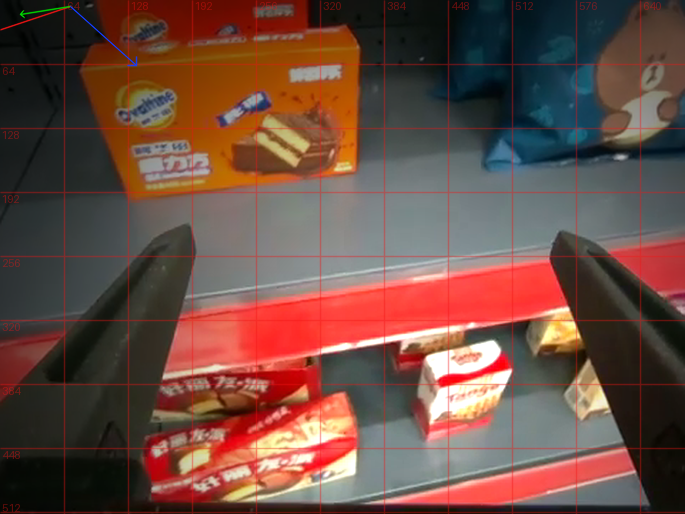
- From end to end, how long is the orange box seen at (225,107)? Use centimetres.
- 17.4 centimetres.
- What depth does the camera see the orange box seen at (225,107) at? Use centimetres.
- 31.4 centimetres.
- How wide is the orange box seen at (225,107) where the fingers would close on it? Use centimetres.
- 10.3 centimetres.
